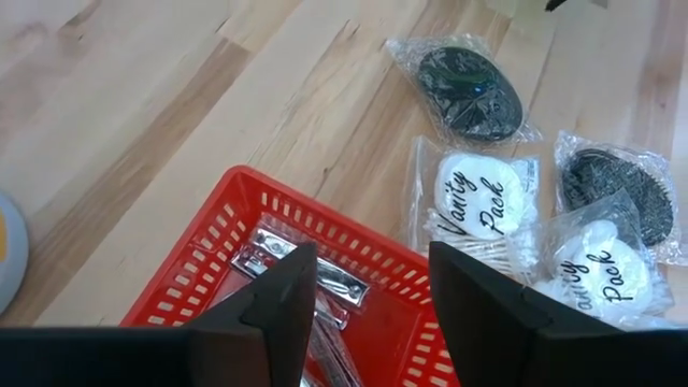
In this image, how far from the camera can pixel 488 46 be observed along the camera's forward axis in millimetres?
320

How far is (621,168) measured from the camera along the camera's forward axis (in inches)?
11.01

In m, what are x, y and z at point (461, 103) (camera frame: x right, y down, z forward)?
(0.093, -0.075, 0.281)

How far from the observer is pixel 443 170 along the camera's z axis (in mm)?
242

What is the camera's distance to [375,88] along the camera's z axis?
0.932ft

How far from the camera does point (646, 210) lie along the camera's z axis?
0.270 meters

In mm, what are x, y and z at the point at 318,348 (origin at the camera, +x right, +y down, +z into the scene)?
(-16, 87, 198)

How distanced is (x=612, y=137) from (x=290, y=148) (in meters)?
0.281

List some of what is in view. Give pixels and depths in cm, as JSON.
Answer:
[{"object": "red tray", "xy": [221, 268], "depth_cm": 20.9}]

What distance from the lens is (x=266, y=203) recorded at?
197mm

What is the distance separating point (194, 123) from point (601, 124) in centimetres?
34.3

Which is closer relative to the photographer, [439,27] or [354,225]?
[354,225]

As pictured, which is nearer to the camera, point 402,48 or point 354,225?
point 354,225

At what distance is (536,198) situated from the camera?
10.61 inches

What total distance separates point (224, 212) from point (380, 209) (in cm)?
10.9

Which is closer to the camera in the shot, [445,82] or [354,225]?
[354,225]

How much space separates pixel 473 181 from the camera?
235 millimetres

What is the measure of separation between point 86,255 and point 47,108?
0.362 feet
